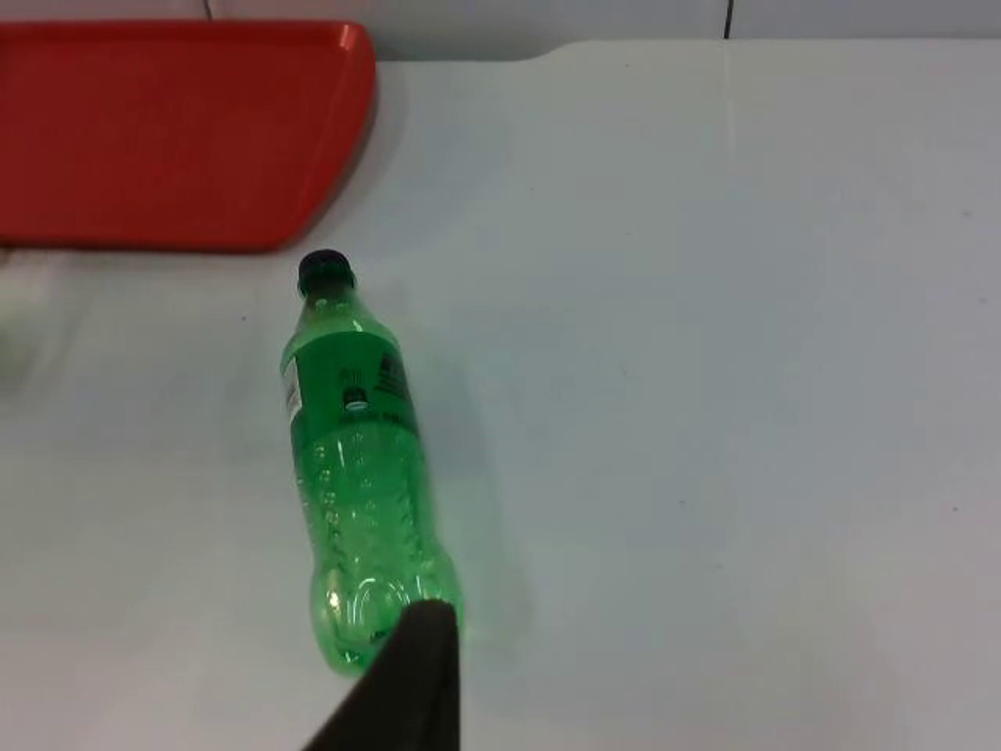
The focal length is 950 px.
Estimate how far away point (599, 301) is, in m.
0.554
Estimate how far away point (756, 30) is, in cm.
72.2
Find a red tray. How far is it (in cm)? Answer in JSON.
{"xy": [161, 133], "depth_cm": 67.8}
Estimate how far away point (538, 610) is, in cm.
42.9
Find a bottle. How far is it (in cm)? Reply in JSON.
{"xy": [380, 562], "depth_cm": 36.9}
